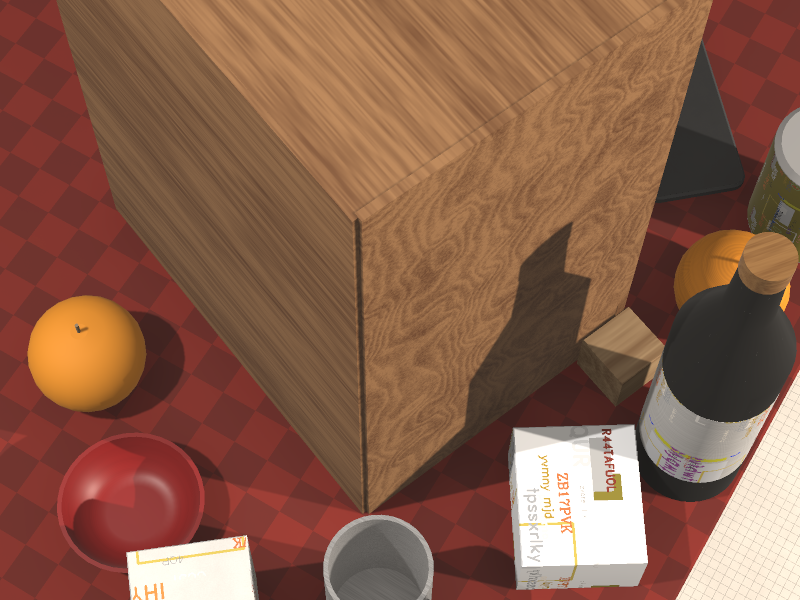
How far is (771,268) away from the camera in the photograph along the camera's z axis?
3.181 ft

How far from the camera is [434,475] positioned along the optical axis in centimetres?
123.6

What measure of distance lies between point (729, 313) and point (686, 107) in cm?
36.9

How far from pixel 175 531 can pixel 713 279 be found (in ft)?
1.328

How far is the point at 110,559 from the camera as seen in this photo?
1.193 meters

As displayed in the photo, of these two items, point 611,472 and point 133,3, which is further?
point 611,472

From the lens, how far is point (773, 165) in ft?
4.048

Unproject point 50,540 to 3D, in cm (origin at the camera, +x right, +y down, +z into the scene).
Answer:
(-23.7, 16.3, 121.4)

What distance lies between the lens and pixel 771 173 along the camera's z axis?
124.2cm

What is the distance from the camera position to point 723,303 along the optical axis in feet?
3.366

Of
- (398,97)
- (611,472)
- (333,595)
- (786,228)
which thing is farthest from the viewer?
(786,228)

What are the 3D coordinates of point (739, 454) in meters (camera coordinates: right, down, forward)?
(0.221, 0.100, 1.160)

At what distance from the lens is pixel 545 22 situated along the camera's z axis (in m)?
0.884

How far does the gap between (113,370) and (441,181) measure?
415 mm

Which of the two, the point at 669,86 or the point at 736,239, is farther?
the point at 736,239

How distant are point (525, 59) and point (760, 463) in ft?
4.032

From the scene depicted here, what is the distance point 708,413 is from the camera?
108.6 centimetres

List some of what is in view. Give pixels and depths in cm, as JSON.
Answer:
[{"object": "box", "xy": [576, 507], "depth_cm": 116.9}, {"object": "bowl", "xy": [129, 499], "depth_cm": 122.2}]
